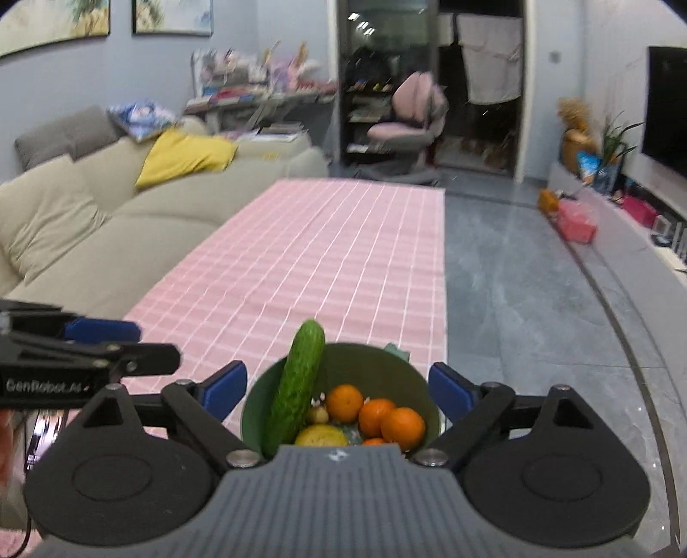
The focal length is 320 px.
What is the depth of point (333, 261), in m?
0.661
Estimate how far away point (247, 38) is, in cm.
207.9
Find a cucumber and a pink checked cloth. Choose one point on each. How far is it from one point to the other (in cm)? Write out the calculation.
Cucumber: at (297, 387), depth ~ 31.0 cm
Pink checked cloth: at (326, 257), depth ~ 67.4 cm
Offset in the image plane ~ 16.6 cm
Depth offset = 67.4 - 31.0 = 36.4 cm
Straight-line distance = sqrt(offset in the image plane**2 + depth offset**2) = sqrt(16.6**2 + 36.4**2) = 40.0 cm
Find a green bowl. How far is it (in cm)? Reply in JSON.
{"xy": [378, 365], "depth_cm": 36.1}
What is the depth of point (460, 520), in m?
0.037
